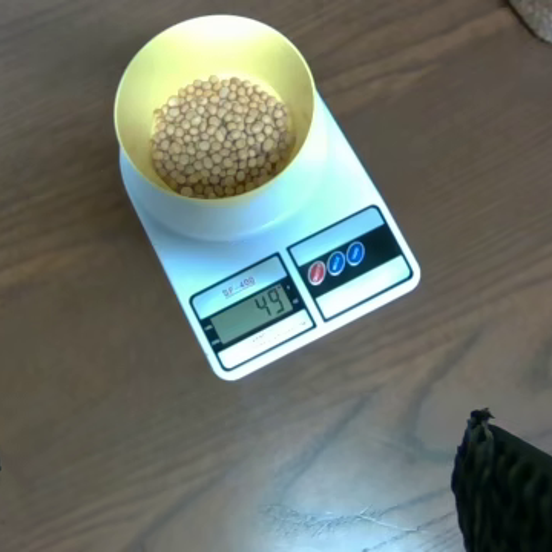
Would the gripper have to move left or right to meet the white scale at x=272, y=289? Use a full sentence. To center on the white scale, the arm must translate right.
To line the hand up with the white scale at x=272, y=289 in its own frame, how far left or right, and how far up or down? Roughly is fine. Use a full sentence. To center the white scale at x=272, y=289 on the tool axis, the gripper moves 3 centimeters right and 8 centimeters down.
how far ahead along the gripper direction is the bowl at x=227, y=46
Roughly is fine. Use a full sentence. The forward offset of the bowl from the gripper's fingertips along the tool axis is 28 centimeters.
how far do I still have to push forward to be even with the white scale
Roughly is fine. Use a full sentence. The gripper's remaining advance to be level with the white scale is 22 centimeters.
